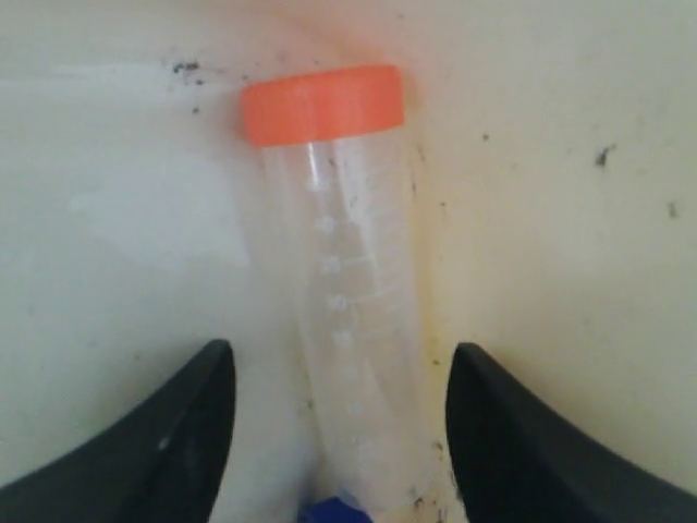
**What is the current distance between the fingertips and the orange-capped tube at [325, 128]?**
The straight-line distance between the gripper tips and the orange-capped tube at [325, 128] is 5.6 centimeters.

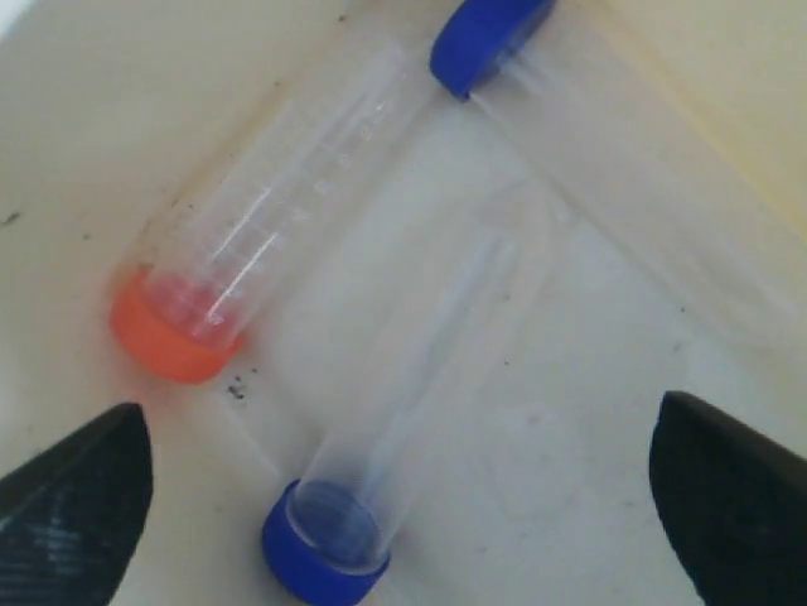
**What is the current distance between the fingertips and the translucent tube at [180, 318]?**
The straight-line distance between the gripper tips and the translucent tube at [180, 318] is 7.6 centimeters.

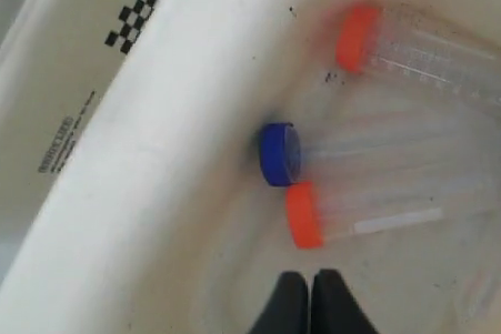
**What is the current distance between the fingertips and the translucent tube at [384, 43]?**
The straight-line distance between the gripper tips and the translucent tube at [384, 43] is 20.5 centimeters.

